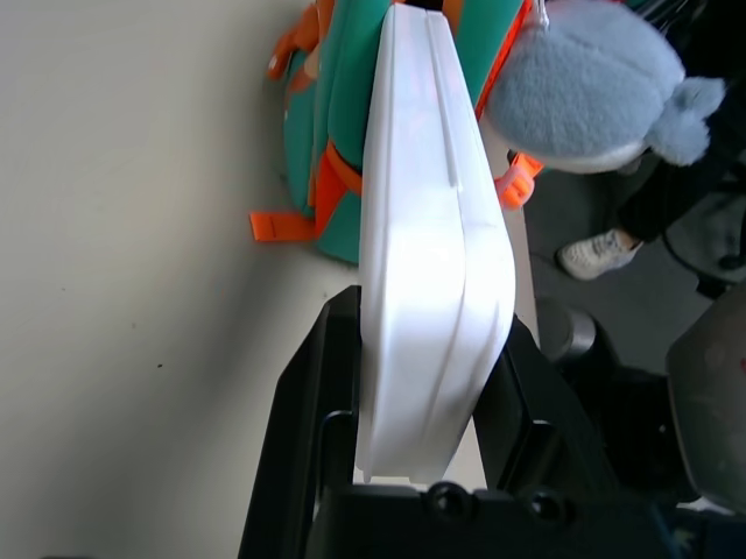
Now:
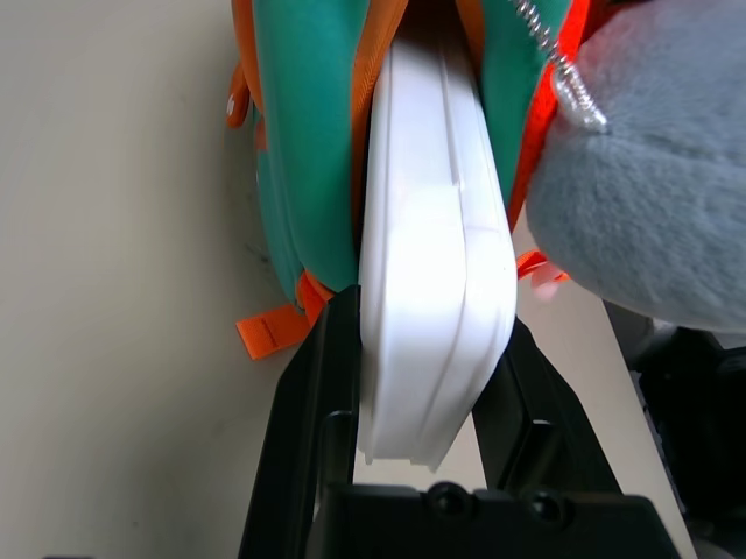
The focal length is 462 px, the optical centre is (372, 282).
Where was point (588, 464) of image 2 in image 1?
on the gripper
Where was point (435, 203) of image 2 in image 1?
moved
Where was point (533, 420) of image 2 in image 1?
on the gripper
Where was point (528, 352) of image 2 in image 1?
on the gripper
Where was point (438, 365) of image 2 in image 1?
moved
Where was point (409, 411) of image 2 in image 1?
moved
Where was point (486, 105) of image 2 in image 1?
[467, 60]
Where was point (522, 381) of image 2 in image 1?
on the gripper
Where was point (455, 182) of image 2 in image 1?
moved
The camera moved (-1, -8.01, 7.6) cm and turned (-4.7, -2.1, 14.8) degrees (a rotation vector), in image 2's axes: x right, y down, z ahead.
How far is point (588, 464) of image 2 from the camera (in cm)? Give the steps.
In image 1: it moves with the camera, so can't triangulate
Estimated depth ≈ 7.7 cm
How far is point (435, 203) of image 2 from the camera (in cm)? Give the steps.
In image 1: it moved, so can't triangulate
Estimated depth ≈ 9.8 cm
